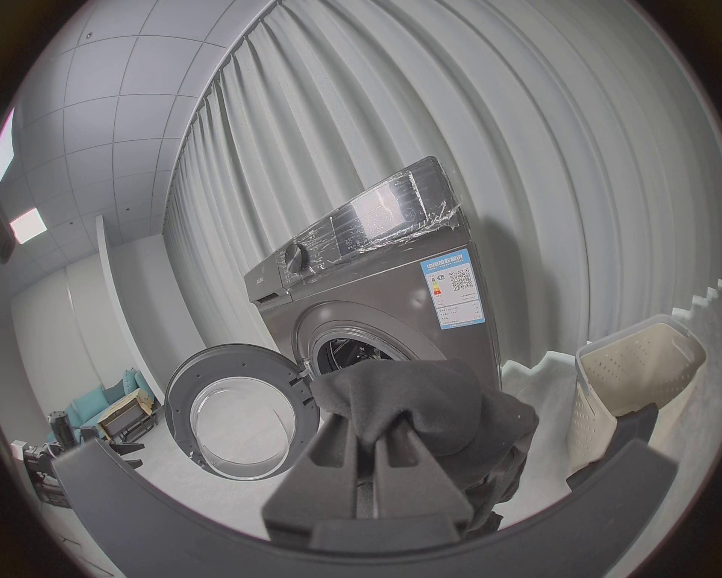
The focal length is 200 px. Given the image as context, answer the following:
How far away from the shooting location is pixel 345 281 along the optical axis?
1.129 ft

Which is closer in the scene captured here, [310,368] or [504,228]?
[310,368]

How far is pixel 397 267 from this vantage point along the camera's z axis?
0.287 m

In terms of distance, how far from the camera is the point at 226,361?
0.426m

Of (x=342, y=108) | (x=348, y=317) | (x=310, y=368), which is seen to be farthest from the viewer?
(x=342, y=108)

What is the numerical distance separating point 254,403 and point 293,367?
0.497 ft

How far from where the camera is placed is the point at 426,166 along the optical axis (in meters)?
0.221

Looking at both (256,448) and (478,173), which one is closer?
(256,448)

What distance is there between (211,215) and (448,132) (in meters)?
1.947

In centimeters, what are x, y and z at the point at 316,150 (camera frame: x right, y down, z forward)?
(-22.2, -67.7, 82.9)

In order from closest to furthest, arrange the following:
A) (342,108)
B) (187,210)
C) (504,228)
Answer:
1. (504,228)
2. (342,108)
3. (187,210)

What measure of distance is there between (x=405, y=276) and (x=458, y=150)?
2.159 feet

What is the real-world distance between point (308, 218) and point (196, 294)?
2.593 metres

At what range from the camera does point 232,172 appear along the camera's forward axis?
45.19 inches

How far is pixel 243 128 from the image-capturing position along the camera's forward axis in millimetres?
1001

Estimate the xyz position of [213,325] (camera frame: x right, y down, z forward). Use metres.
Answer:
(-2.032, 0.508, 2.266)

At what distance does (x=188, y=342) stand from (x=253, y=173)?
3384mm

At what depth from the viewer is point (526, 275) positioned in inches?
24.15

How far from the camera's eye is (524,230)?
57.9 centimetres

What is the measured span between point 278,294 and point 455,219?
415mm

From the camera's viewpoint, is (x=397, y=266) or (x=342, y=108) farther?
(x=342, y=108)

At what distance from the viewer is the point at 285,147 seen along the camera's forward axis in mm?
888

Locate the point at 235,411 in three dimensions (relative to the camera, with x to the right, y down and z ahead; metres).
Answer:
(-0.343, 0.335, 0.421)
